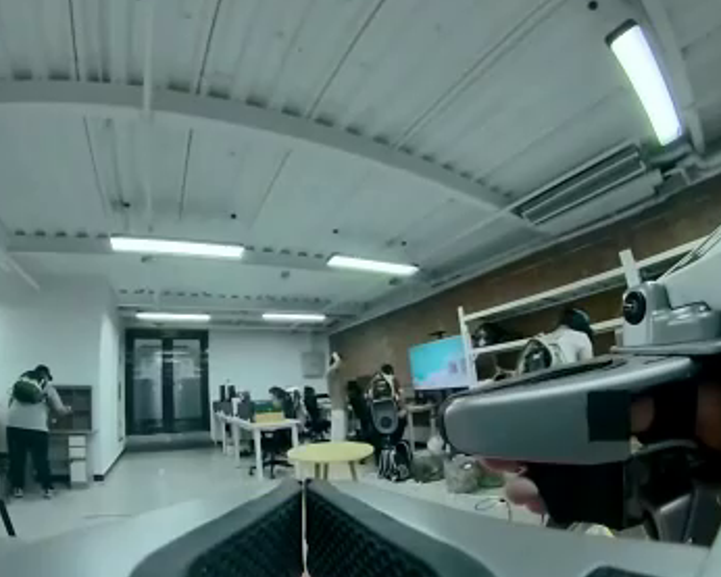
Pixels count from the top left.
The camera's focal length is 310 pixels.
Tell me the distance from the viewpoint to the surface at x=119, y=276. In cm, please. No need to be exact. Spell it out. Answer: three hundred seventy centimetres
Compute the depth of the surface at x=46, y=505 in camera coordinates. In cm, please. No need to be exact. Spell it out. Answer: one hundred seventy-one centimetres
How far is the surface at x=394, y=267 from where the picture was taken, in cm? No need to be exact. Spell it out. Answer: three hundred eighty-seven centimetres
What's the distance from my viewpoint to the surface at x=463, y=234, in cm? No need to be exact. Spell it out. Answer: three hundred seventy-six centimetres
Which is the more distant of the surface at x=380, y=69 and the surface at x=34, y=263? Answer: the surface at x=34, y=263
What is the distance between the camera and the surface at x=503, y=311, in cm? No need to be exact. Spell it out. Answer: three hundred sixty-six centimetres
